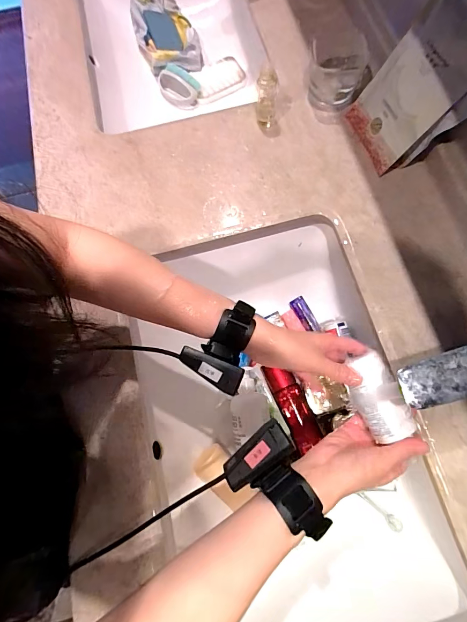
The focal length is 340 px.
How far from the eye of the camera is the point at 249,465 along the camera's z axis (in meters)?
0.320

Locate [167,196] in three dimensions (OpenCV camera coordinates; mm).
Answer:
(-98, -173, 507)

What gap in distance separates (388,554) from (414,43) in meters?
0.691

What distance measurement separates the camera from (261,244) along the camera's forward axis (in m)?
0.553

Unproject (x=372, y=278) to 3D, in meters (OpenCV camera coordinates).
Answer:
(0.190, -0.046, 0.451)

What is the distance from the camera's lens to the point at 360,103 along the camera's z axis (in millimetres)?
504

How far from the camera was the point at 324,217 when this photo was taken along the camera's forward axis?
48.3cm

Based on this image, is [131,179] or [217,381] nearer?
[217,381]

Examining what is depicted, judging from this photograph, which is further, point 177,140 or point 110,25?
point 110,25

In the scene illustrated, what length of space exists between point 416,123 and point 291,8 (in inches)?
15.32

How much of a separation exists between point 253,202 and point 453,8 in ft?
1.064

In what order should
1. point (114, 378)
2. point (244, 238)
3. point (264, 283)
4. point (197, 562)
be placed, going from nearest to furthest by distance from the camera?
point (197, 562) → point (114, 378) → point (244, 238) → point (264, 283)

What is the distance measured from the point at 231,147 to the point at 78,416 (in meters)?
0.440

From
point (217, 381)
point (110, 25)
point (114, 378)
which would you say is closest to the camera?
point (217, 381)

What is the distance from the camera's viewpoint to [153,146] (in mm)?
541

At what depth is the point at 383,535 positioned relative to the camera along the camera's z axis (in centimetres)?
49.7

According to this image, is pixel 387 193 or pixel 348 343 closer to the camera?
pixel 348 343

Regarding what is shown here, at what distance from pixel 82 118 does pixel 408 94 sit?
1.678 feet

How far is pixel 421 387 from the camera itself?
30.1cm

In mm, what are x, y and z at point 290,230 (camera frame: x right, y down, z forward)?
(94, -132, 540)

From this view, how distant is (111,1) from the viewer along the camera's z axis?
0.801 m

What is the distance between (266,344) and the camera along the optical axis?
34.5cm

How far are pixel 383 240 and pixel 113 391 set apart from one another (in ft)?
1.375
